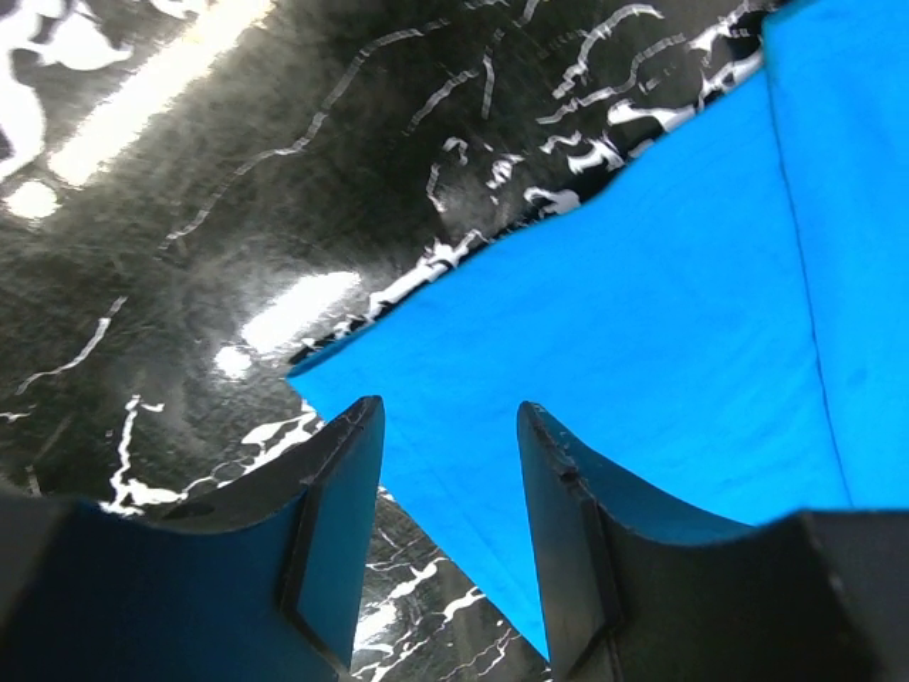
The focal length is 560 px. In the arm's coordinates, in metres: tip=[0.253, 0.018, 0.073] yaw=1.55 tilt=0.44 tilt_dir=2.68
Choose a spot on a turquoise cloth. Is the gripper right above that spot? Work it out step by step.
Turquoise cloth: pixel (708, 320)
Going straight down, the gripper lands at: (417, 320)
Error right in the image ≈ 0.121 m
Error up in the image ≈ -0.007 m
Image right, in the arm's axes = (cos(yaw), sin(yaw)) = (cos(1.55), sin(1.55)) = (0.021, 1.000)
Image up, in the arm's axes = (-sin(yaw), cos(yaw)) = (-1.000, 0.021)
Move = error right × image right + error up × image up = 0.121 × (0.021, 1.000) + (-0.007) × (-1.000, 0.021) = (0.010, 0.121) m
Target = tip + move = (0.253, 0.018) + (0.010, 0.121) = (0.263, 0.139) m
Length of the move = √(0.010² + 0.121²) = 0.121 m
Lined up (within 0.02 m)? 0.121 ≥ 0.02, so no
